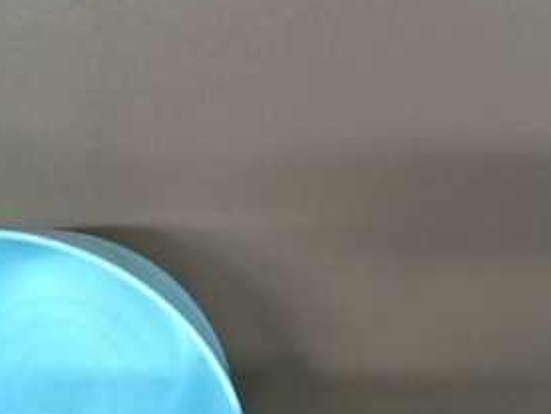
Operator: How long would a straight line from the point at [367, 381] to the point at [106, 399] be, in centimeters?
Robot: 7.5 cm
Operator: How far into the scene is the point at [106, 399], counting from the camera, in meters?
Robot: 0.226 m
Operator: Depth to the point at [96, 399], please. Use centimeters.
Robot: 22.6 cm
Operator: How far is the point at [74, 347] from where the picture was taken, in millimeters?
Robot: 223 mm
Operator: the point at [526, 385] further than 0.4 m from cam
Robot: No
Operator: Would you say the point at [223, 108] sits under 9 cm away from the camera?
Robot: No
